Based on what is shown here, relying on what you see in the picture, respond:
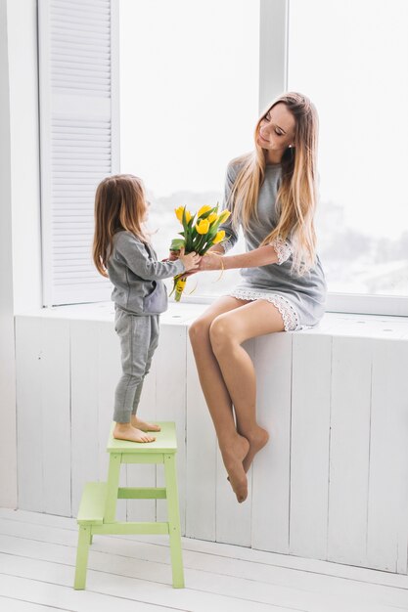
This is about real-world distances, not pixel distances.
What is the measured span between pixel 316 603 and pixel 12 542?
38.9 inches

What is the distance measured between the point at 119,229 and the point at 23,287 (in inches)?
26.9

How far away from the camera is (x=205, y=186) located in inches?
114

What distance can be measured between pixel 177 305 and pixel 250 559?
3.15 ft

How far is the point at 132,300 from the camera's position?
2232 millimetres

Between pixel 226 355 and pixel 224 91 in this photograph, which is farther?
pixel 224 91

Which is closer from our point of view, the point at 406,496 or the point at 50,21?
the point at 406,496

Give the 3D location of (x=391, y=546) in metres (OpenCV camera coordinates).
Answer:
(0.55, 0.70, 2.32)

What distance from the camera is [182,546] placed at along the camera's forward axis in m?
2.51

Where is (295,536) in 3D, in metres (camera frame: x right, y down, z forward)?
(0.28, 0.71, 2.43)

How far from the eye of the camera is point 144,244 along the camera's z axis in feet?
7.32

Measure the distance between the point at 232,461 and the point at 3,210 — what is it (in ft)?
3.77

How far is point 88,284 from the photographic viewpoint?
296cm

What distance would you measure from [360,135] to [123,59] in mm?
950

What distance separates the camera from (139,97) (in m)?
2.97

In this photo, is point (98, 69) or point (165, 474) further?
point (98, 69)

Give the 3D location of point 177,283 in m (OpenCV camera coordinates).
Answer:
(-0.08, -0.07, 2.41)

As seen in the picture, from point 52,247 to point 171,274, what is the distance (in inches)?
30.8

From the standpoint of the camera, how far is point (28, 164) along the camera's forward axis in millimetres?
2766

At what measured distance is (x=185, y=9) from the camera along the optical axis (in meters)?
2.85

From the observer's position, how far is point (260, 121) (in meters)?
2.39
